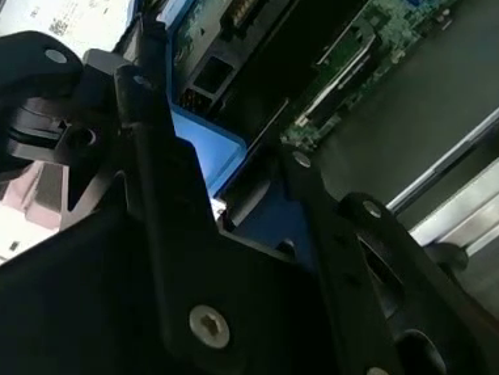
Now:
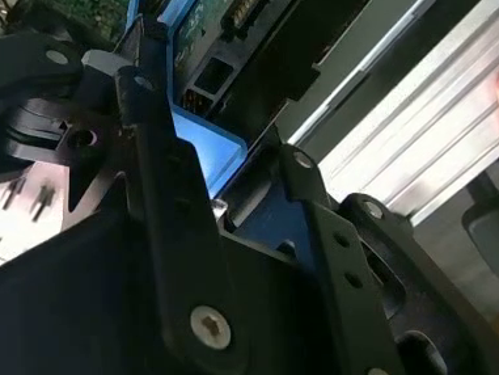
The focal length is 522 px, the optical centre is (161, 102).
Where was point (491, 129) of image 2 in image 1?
out of view
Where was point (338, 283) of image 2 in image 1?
on the gripper
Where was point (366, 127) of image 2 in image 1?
hidden
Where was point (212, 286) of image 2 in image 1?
on the gripper
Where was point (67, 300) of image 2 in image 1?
on the gripper
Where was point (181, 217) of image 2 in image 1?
on the gripper
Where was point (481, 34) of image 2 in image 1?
out of view
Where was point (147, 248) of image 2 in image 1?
on the gripper
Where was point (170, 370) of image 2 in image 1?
on the gripper
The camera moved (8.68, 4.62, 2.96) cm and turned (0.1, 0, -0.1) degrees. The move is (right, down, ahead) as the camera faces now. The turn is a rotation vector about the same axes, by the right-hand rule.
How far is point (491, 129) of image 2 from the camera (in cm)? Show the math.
Match in image 1: out of view, so can't triangulate
Depth ≈ 55.0 cm
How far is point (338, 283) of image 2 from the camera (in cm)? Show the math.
Match in image 1: it moves with the camera, so can't triangulate
Depth ≈ 8.2 cm
